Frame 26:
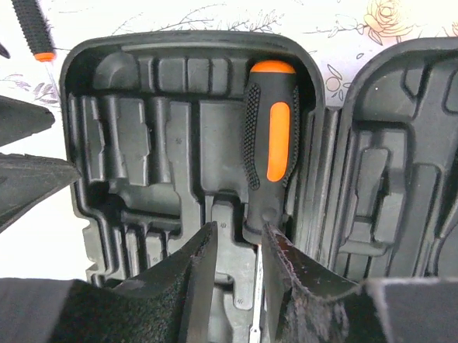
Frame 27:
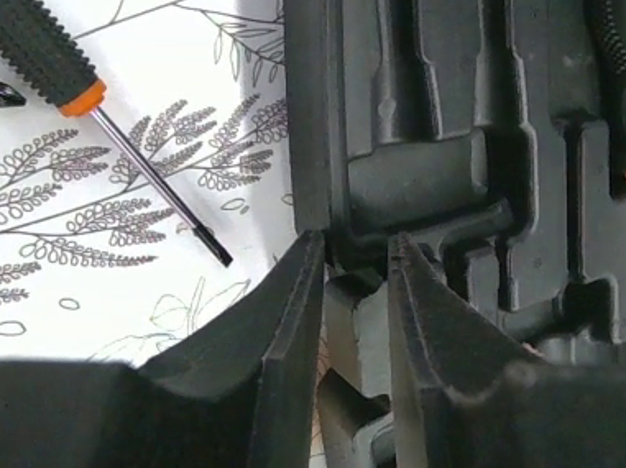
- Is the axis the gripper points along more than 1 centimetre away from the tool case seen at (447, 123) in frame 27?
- yep
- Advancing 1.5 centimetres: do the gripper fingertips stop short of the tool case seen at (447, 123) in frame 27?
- yep
